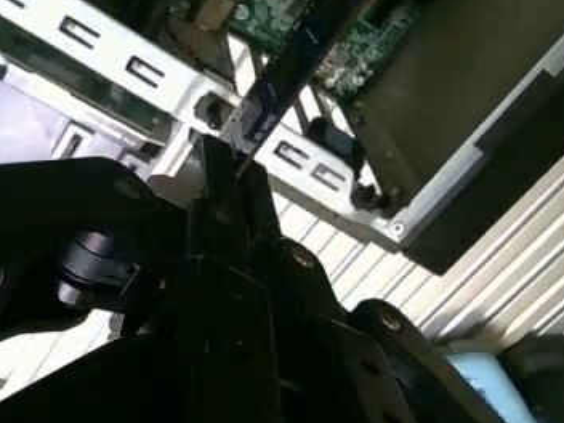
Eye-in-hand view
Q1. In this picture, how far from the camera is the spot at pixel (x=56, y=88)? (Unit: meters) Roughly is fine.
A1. 0.28 m

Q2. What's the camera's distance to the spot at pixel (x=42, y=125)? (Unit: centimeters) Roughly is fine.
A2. 36 cm

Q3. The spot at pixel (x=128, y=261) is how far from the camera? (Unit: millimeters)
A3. 104 mm

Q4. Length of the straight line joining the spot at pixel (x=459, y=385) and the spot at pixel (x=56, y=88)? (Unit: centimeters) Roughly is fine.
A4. 23 cm

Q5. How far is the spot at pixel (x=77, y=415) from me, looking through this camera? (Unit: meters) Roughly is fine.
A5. 0.07 m

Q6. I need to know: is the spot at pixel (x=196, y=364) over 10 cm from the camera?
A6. no

